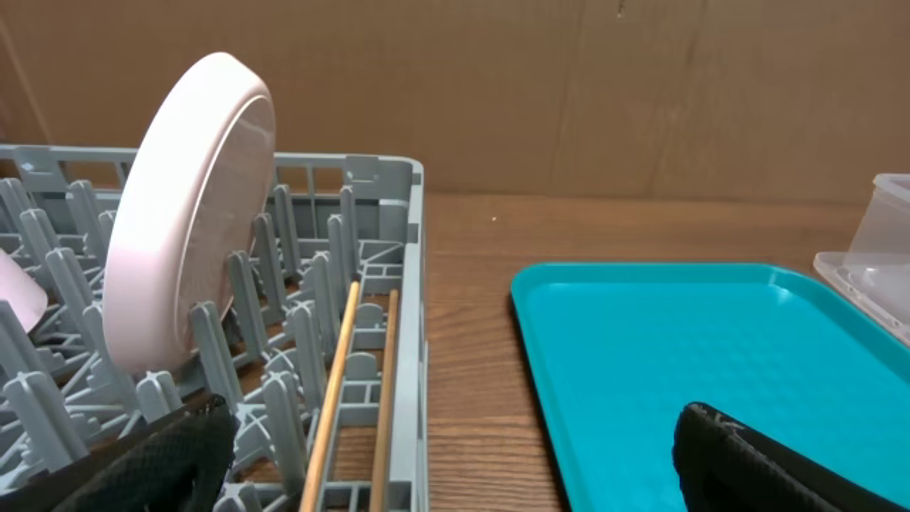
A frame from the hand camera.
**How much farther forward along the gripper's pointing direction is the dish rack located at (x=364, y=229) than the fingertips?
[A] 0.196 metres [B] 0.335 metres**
[B]

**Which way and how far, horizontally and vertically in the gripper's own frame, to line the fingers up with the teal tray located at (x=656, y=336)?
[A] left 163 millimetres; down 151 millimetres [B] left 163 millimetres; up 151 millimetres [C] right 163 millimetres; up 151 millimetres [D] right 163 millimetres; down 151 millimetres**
[D]

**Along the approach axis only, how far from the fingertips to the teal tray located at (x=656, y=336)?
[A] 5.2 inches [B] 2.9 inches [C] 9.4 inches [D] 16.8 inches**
[C]

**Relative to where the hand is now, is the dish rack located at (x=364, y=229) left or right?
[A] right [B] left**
[B]

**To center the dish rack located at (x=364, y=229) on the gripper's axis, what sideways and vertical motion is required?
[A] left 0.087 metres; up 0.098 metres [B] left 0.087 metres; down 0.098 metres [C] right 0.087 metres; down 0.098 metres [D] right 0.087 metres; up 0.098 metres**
[B]

